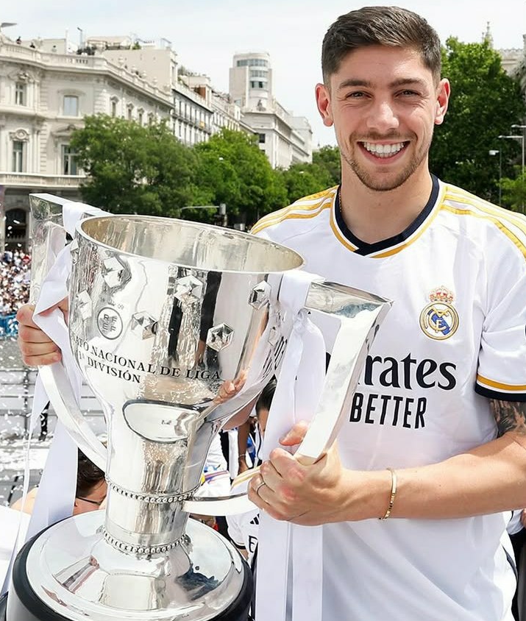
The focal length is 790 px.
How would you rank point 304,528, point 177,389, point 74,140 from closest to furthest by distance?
1. point 177,389
2. point 304,528
3. point 74,140

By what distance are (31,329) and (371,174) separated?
701mm

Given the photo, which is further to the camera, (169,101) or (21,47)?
(169,101)

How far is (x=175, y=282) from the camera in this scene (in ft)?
3.29

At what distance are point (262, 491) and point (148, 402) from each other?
0.66ft

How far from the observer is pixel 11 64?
5304 cm

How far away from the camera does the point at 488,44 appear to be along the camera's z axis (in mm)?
54260

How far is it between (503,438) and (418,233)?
42cm

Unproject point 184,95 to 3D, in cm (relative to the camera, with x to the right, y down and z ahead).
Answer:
(-762, -2085, 7732)

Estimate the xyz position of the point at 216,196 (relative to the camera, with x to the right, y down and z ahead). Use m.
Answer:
(-3.29, -8.08, 56.59)

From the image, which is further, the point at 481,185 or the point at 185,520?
the point at 481,185

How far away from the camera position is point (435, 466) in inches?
53.0

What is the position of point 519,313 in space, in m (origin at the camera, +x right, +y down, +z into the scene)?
(0.46, 0.00, 1.43)

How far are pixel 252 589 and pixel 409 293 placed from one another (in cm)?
61

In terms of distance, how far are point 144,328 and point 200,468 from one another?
0.92 feet

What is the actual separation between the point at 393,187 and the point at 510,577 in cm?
82

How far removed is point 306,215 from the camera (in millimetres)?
1734

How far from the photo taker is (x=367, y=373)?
4.94 ft

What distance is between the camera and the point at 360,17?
150cm

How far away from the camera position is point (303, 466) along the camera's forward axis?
3.45ft

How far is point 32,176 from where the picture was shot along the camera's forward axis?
53.7 metres

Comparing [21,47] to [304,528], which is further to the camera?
[21,47]

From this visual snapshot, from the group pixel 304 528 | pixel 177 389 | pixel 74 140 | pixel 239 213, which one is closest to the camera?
pixel 177 389
